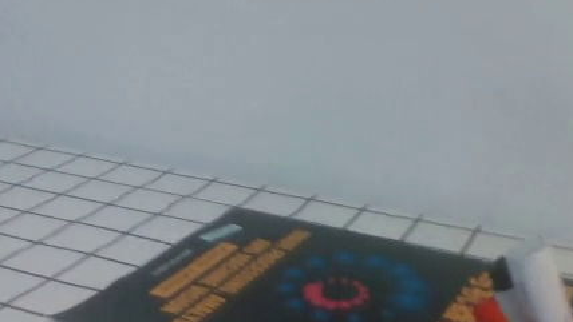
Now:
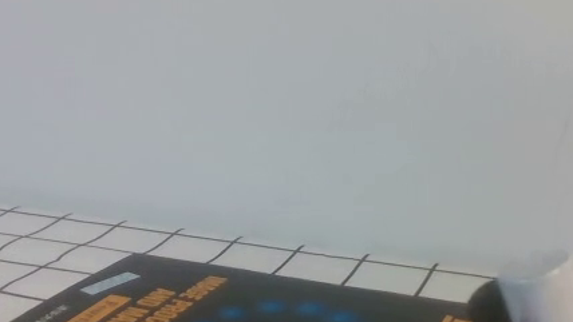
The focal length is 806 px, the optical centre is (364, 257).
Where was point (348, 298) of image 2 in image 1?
[406, 253]
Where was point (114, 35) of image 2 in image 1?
[217, 21]
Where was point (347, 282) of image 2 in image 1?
[405, 239]
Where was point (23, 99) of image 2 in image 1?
[137, 70]
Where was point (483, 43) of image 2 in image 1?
[529, 44]
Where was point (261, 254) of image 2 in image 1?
[334, 211]
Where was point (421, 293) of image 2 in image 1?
[466, 250]
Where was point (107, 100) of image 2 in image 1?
[209, 75]
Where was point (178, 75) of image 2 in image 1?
[270, 57]
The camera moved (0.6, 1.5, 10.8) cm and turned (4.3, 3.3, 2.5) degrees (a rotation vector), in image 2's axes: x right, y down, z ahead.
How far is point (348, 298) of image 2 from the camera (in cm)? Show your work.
Match in image 1: (406, 253)
Lens distortion: small
With the camera's turn undone = (406, 253) rotated by (-4.3, -3.3, -2.5) degrees = (361, 313)
Parallax in y = 313 - 298 = 15 px
Pixels from centre = 313 - 257 = 56 px
Depth = (focal length * move down - pixels from centre * move ahead) / parallax = (806 * 1.5 - 56 * 10.8) / 15 = (1209 - 604.8) / 15 = 604.2 / 15 = 40.3 cm
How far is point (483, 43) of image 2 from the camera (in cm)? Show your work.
Match in image 1: (529, 44)
Lens distortion: small
With the camera's turn undone = (529, 44) rotated by (-4.3, -3.3, -2.5) degrees = (471, 104)
Parallax in y = 104 - 43 = 61 px
Pixels from centre = 104 - 257 = -153 px
Depth = (focal length * move down - pixels from centre * move ahead) / parallax = (806 * 1.5 - (-153) * 10.8) / 61 = (1209 - (-1652.4)) / 61 = 2861.4 / 61 = 46.9 cm
